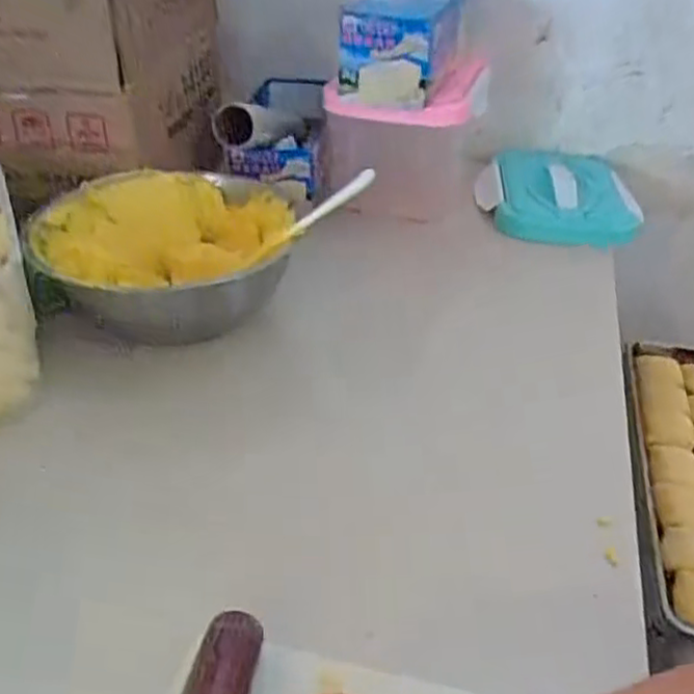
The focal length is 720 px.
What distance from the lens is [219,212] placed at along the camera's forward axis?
2.271ft

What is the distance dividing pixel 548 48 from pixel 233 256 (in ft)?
1.448

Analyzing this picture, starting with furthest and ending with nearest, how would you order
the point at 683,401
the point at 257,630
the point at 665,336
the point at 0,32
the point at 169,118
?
the point at 665,336 → the point at 683,401 → the point at 169,118 → the point at 0,32 → the point at 257,630

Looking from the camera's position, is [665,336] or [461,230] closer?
[461,230]

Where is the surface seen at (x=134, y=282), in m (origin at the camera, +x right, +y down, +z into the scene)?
(-0.181, -0.055, 0.621)

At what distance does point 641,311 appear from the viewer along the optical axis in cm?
99.6

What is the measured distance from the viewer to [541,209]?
0.795 m

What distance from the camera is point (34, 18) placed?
1.937 feet

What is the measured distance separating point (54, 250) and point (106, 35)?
7.16 inches

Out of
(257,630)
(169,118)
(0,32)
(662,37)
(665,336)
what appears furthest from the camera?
(665,336)

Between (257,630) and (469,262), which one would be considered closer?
(257,630)

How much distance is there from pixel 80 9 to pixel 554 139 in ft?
1.948

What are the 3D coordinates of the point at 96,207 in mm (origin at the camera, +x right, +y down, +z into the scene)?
(-219, -122, 641)

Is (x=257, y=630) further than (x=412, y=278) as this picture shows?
No

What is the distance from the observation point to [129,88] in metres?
0.639

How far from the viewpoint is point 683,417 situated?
2.371ft

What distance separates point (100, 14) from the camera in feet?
1.929

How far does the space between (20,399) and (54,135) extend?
0.258m

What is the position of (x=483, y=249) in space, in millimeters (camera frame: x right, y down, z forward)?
(153, -109, 811)

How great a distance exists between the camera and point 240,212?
69.5 centimetres

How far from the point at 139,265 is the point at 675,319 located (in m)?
0.722

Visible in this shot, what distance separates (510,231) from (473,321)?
0.346 feet

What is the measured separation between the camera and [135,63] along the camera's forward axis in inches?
24.52
